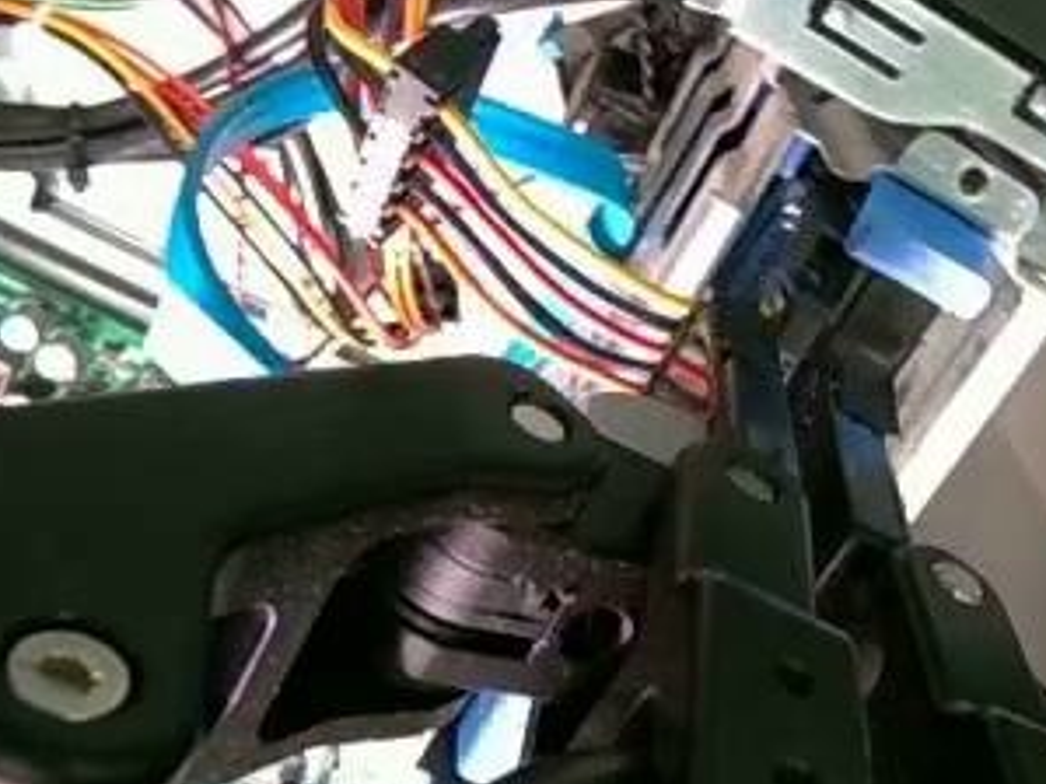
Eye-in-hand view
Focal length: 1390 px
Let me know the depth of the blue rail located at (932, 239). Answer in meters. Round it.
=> roughly 0.16 meters
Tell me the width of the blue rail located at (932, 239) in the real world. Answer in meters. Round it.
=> roughly 0.01 meters
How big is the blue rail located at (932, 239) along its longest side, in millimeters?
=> roughly 18 millimeters
